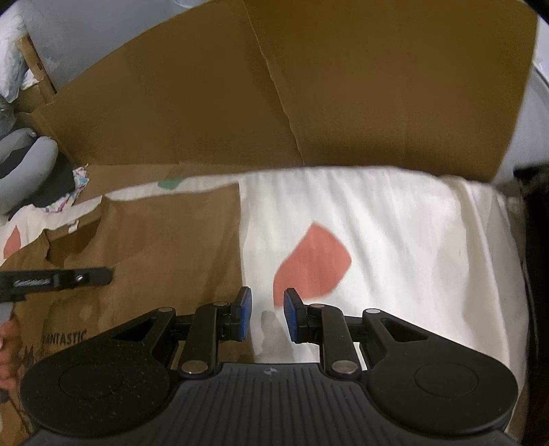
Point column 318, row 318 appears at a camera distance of 9 centimeters.
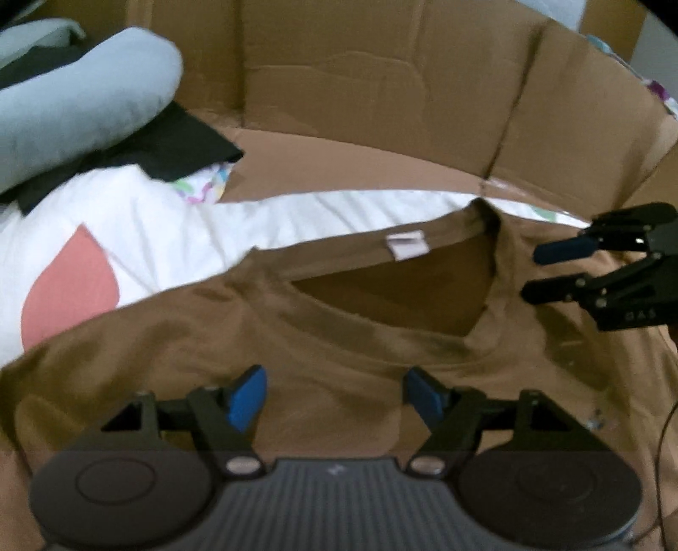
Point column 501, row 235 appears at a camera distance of 20 centimeters.
